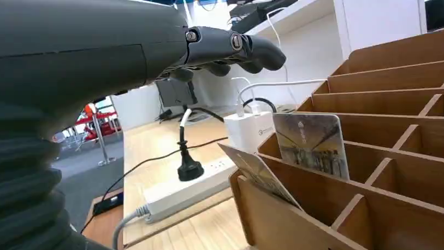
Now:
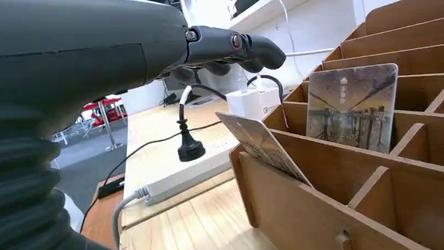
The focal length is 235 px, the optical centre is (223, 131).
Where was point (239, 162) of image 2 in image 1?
[238, 185]
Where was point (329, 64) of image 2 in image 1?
[317, 97]
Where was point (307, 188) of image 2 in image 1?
[298, 211]
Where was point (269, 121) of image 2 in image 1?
[264, 148]
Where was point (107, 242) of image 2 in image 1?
out of view
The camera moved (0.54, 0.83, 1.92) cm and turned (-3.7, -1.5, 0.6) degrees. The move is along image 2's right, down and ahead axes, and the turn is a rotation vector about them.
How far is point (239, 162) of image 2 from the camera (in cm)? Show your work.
Same point in image 1: (238, 185)
Lens distortion: small
Without the rotation = (238, 185) rotated by (3.7, 1.5, -0.6) degrees = (244, 169)
Parallax in y = 169 - 162 = 7 px, too small to triangulate
Depth ~ 16.5 cm
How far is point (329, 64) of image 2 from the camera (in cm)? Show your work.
Same point in image 1: (317, 97)
Lens distortion: small
Without the rotation = (317, 97) rotated by (3.7, 1.5, -0.6) degrees = (325, 80)
Parallax in y = 80 - 64 = 16 px
Pixels from centre = 80 - 131 = -51 px
Depth = (focal length * move down - pixels from centre * move ahead) / parallax = (235 * 0.83 - (-51) * 1.92) / 16 = (195.05 - (-97.92)) / 16 = 292.97 / 16 = 18.3 cm
